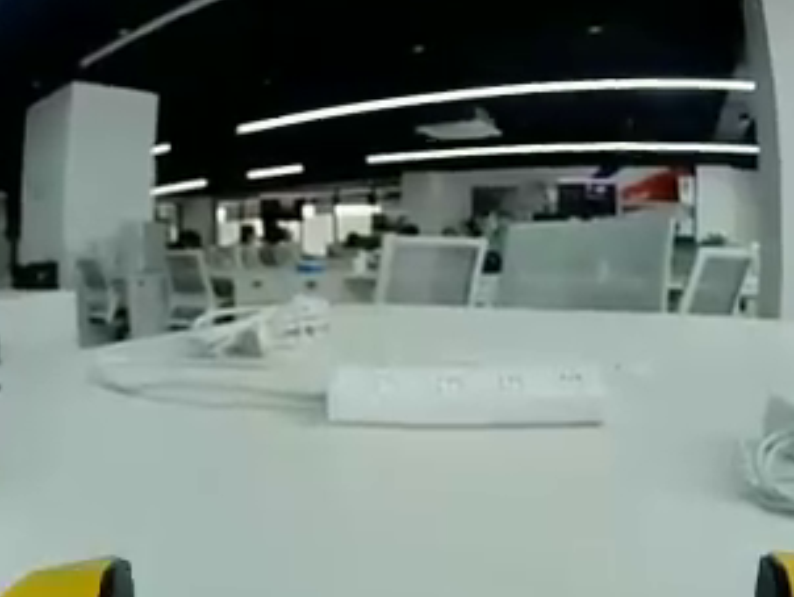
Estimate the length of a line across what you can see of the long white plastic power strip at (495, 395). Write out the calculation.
True size ≈ 19.7 cm
Endpoints: (327, 395), (606, 395)
Size in the image = 606 - 327 = 279 px
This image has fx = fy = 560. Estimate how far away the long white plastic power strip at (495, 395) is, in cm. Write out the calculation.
Distance from the camera = focal length * true size / size in the image = 560 * 19.7 / 279 = 39.5 cm
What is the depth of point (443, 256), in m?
2.056
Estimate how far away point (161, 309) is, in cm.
349.8
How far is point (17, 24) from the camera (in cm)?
266.4
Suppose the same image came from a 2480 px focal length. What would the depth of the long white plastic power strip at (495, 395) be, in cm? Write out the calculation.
Distance from the camera = focal length * true size / size in the image = 2480 * 19.7 / 279 = 175.1 cm
